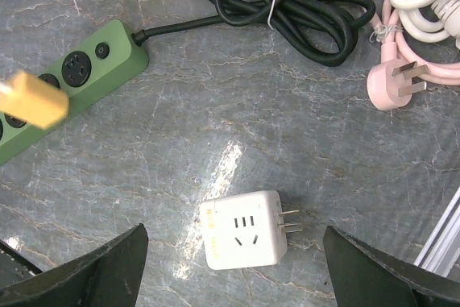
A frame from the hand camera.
Query: If this photo were flipped horizontally, which side of the green power strip would the plug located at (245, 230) appear on, left or right? Return JSON.
Result: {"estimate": "left"}
Query: Were this image turned on its side counterclockwise, would the plug be shown above or below the green power strip? Return JSON.
Result: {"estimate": "above"}
Query: Cropping slivers off the image's lower edge, which object is lost sooner, the green power strip or the plug? Return JSON.
Result: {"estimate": "the plug"}
Query: When handing tools across in bottom-to-top image order, which of the green power strip or the plug passes over last? Return JSON.
Result: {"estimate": "the green power strip"}
